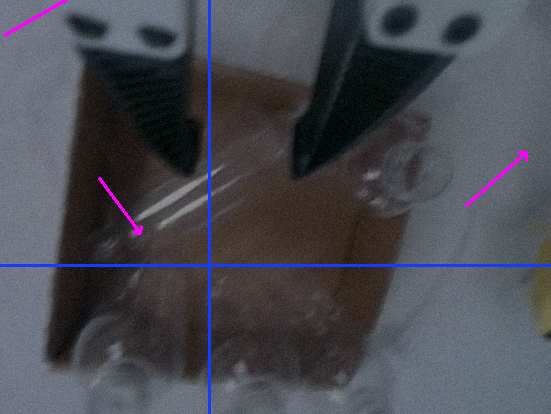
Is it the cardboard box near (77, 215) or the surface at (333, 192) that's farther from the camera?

The surface at (333, 192)

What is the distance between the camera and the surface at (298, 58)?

Around 223 mm

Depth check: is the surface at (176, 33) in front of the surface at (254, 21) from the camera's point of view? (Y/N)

Y

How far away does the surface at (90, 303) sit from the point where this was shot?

Around 235 mm

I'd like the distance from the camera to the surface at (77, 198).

Around 187 mm

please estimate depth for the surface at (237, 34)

Around 215 mm

